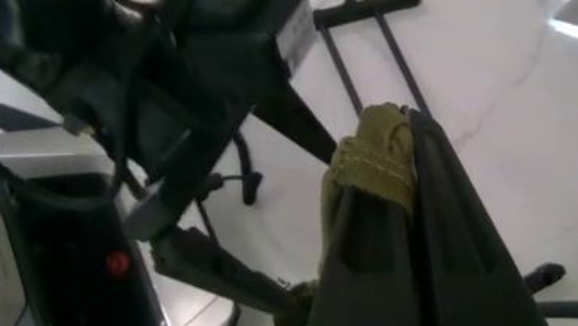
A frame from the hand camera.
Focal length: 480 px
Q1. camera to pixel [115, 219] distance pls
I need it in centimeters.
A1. 70.6

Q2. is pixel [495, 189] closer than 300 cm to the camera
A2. Yes

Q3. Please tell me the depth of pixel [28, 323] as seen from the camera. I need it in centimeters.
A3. 43.3

